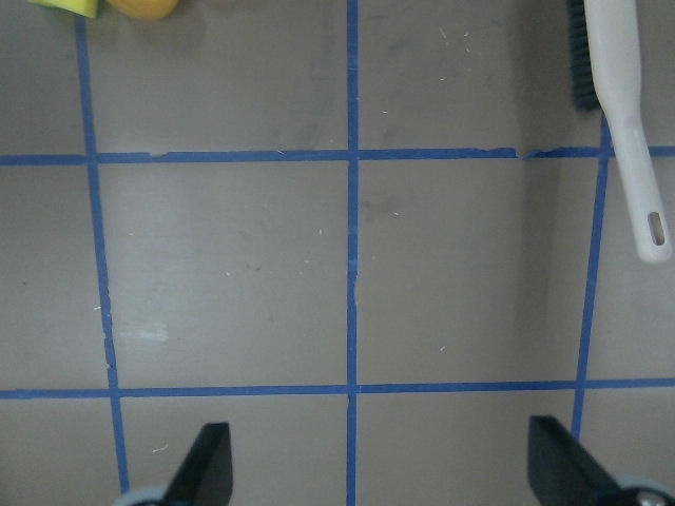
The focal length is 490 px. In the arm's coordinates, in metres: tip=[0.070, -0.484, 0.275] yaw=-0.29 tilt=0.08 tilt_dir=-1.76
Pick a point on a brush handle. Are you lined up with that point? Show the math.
Brush handle: pixel (610, 18)
Going straight down, the gripper lands at: (352, 255)
Offset right in the picture ~ 0.203 m
Offset up in the picture ~ 0.193 m
Picture right, in the arm's axes = (cos(yaw), sin(yaw)) = (cos(-0.29), sin(-0.29)) = (0.958, -0.286)
Picture up, in the arm's axes = (-sin(yaw), cos(yaw)) = (0.286, 0.958)
Move = offset right * picture right + offset up * picture up = 0.203 * (0.958, -0.286) + 0.193 * (0.286, 0.958) = (0.250, 0.127) m
New position = tip + move = (0.070, -0.484) + (0.250, 0.127) = (0.320, -0.357) m
Distance to move = sqrt(0.250**2 + 0.127**2) = 0.280 m
Lined up (within 0.02 m)? 0.280 >= 0.02, so no
